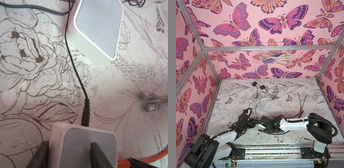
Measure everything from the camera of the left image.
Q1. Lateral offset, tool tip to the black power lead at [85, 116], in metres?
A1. 0.018 m right.

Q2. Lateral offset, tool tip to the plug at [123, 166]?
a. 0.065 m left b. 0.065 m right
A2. b. 0.065 m right

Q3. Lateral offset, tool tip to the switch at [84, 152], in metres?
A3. 0.013 m right.

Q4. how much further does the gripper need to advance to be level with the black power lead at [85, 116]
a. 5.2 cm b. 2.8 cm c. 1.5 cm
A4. b. 2.8 cm

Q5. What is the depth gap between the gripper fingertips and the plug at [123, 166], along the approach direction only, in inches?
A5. 0.5 in.

